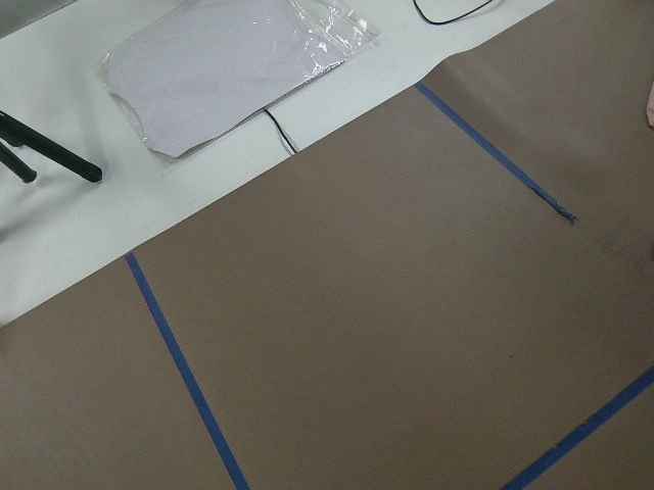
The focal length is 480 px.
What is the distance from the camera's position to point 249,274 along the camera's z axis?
0.499 metres

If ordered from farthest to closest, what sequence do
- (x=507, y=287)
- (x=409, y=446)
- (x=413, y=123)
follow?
(x=413, y=123) → (x=507, y=287) → (x=409, y=446)

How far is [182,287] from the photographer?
501mm

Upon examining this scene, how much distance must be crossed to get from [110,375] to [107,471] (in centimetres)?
8.7

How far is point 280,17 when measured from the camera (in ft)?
2.725

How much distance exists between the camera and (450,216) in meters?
0.502

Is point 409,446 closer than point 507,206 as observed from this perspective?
Yes

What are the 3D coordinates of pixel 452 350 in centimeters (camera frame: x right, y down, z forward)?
(11.5, 9.5, 43.7)

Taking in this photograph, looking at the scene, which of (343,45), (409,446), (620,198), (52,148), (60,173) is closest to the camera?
(409,446)

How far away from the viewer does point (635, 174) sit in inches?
19.66

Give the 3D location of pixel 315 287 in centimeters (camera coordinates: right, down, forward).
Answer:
(-1.2, 4.0, 48.3)

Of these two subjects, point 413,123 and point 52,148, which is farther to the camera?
point 52,148

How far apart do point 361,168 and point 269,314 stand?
198 millimetres

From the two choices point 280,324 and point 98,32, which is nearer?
point 280,324

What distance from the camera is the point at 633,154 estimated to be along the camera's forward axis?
0.510 meters

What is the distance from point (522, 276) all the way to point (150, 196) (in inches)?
20.34

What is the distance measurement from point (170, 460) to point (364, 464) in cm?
17.2

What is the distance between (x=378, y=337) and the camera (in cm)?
45.1

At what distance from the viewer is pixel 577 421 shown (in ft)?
1.304

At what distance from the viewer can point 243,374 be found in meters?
0.450

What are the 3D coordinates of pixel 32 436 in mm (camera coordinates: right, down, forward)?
(-279, 178, 446)

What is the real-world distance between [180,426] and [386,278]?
0.785 ft

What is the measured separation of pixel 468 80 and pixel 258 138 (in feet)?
1.032
